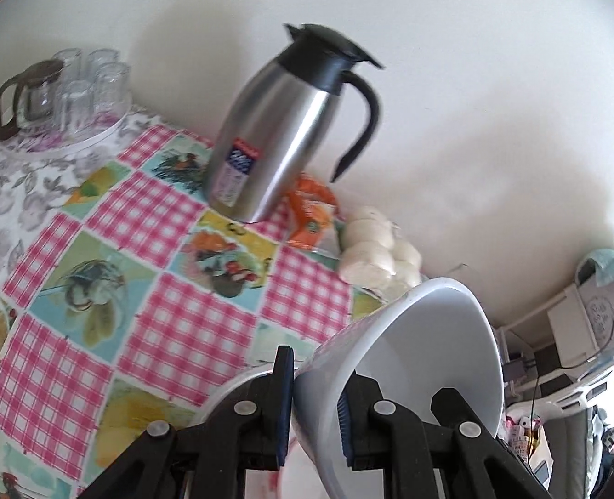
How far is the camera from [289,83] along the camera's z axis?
265 mm

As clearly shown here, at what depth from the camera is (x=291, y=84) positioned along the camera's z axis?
26.5 centimetres

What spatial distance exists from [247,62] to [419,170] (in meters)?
0.351

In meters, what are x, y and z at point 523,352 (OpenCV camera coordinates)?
(0.772, 0.338, 0.735)

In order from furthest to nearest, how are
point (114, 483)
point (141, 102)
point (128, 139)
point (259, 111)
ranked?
1. point (141, 102)
2. point (128, 139)
3. point (259, 111)
4. point (114, 483)

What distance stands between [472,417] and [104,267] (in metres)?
0.349

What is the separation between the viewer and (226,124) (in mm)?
316

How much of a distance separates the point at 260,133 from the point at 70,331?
0.961ft

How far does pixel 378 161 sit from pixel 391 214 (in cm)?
12.1

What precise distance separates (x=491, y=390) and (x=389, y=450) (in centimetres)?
10.2

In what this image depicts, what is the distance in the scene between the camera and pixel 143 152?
36.9cm

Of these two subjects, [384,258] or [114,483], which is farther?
[384,258]

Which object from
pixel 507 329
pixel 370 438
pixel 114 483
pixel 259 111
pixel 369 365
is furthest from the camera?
pixel 507 329

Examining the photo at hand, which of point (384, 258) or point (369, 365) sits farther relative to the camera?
point (384, 258)

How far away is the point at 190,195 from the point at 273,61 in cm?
21.5

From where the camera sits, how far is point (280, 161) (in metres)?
0.329

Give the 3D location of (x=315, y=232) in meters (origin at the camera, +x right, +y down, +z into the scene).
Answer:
(0.012, -0.024, 0.406)

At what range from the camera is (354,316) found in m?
0.401

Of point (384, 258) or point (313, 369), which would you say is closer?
point (313, 369)

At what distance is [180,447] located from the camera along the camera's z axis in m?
0.058

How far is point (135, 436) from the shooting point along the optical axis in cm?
17.9

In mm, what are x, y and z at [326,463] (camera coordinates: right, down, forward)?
(6, 62, 65)

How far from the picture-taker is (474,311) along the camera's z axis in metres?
0.114
